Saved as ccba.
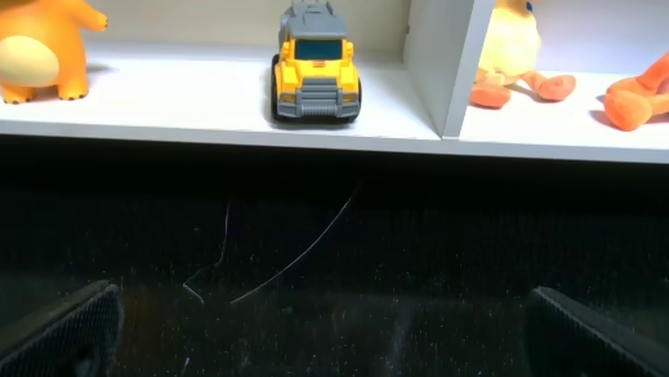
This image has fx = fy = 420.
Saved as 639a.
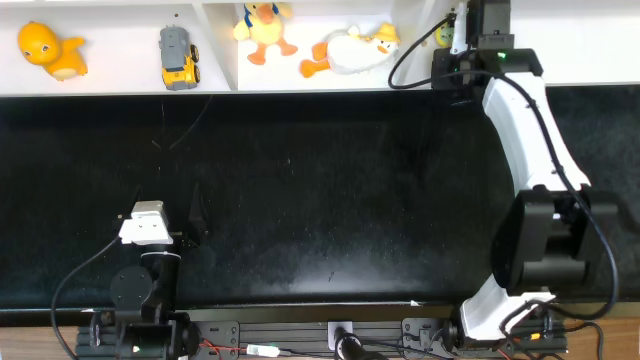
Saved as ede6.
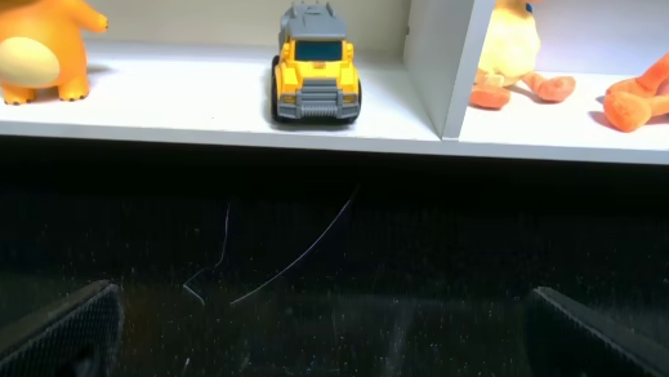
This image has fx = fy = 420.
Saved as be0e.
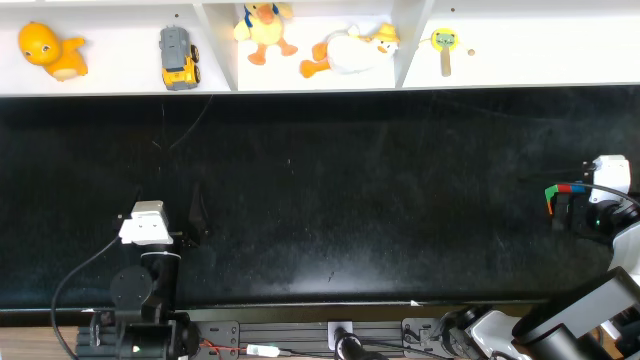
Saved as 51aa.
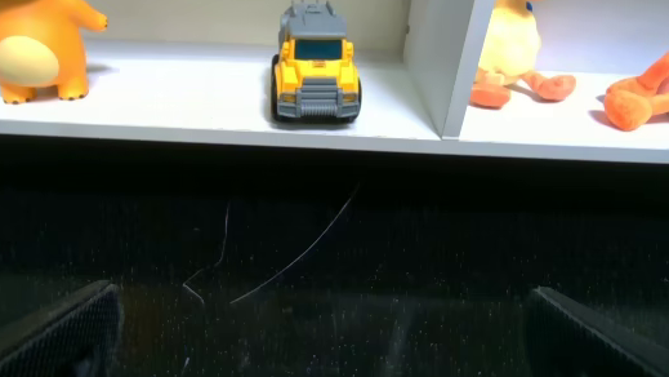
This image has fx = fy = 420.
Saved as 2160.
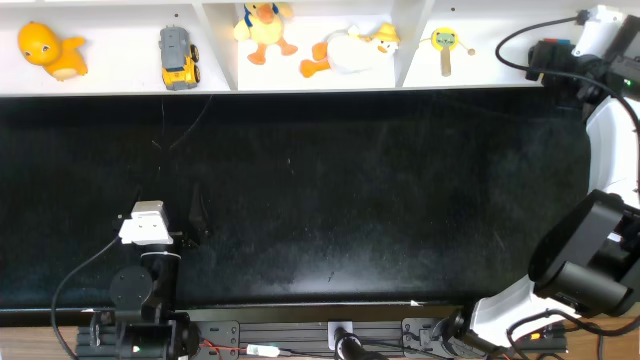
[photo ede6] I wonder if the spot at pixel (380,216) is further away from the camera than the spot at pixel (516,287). Yes.
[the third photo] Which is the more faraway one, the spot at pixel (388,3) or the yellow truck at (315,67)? spot at pixel (388,3)
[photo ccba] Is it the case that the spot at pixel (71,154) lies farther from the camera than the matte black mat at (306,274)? Yes.
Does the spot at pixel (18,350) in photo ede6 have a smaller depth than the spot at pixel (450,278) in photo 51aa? Yes.
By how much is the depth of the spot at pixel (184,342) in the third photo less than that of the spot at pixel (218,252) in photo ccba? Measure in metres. 0.07
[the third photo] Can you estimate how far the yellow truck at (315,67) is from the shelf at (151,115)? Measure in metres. 0.13
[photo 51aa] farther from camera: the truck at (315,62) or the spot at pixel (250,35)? spot at pixel (250,35)
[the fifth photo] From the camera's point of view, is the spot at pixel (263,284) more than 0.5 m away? No.
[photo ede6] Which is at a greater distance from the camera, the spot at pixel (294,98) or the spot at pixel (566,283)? spot at pixel (566,283)
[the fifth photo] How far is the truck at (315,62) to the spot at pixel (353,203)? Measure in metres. 0.15
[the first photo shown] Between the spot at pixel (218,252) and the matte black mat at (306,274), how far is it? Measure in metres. 0.07
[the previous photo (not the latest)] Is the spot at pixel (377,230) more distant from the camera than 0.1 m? Yes.
